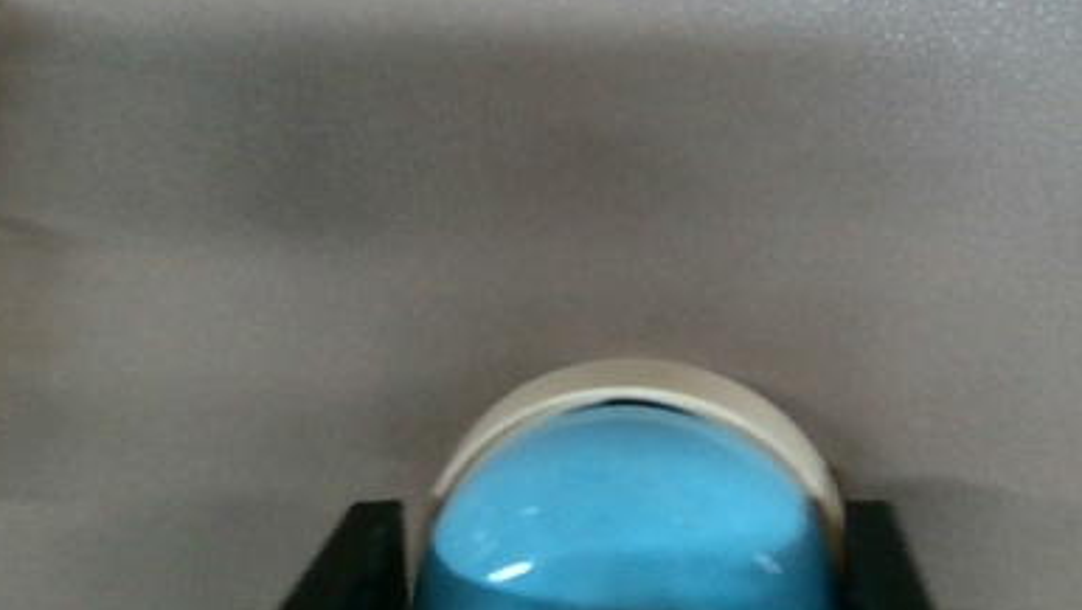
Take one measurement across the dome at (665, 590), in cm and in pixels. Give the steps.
Physical size ~ 5.5 cm
Edges: (414, 590), (838, 590)
Apparent size = 838 - 414 = 424 px
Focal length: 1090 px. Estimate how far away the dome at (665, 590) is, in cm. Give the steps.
Distance = focal length * physical size / apparent size = 1090 * 5.5 / 424 = 14.1 cm
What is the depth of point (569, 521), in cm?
13.3
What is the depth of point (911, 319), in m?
0.16
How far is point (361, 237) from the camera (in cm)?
16.1
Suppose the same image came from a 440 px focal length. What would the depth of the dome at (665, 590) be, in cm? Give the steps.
Distance = focal length * physical size / apparent size = 440 * 5.5 / 424 = 5.7 cm
